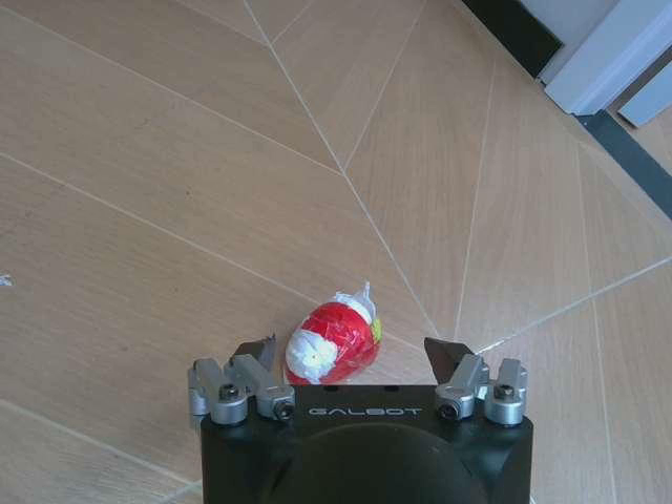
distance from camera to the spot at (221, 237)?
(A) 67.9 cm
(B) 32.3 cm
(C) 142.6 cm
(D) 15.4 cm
(B)
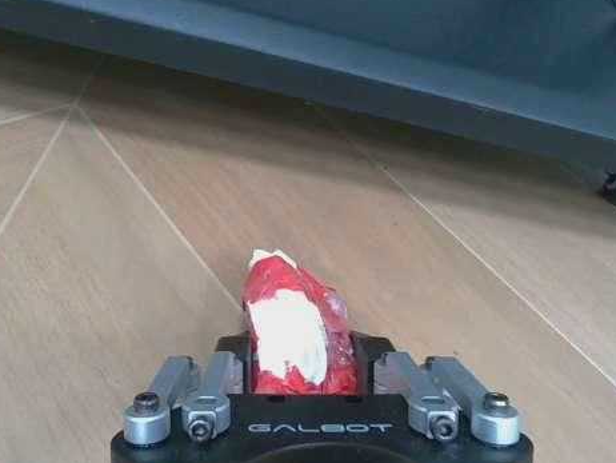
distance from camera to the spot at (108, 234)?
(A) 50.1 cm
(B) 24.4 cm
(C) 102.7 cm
(B)
